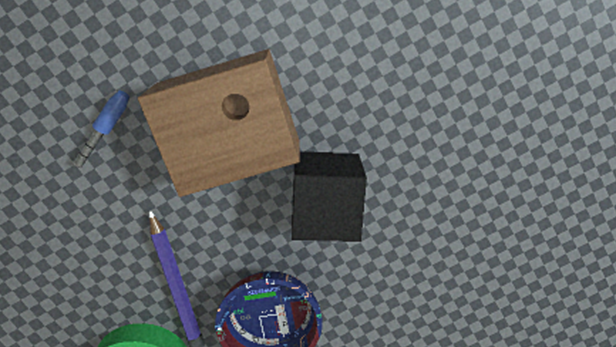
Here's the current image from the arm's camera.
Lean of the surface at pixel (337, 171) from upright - 2 degrees
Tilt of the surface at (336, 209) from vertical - 90 degrees
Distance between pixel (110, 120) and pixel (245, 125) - 90 millimeters
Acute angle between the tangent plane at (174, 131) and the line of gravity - 90 degrees
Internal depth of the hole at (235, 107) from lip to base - 11 millimeters
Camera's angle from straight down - 22 degrees
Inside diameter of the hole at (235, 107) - 15 millimeters
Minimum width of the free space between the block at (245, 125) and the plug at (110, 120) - 17 millimeters
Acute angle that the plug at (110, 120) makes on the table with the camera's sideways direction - 53 degrees
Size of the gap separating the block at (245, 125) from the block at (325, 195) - 6 millimeters
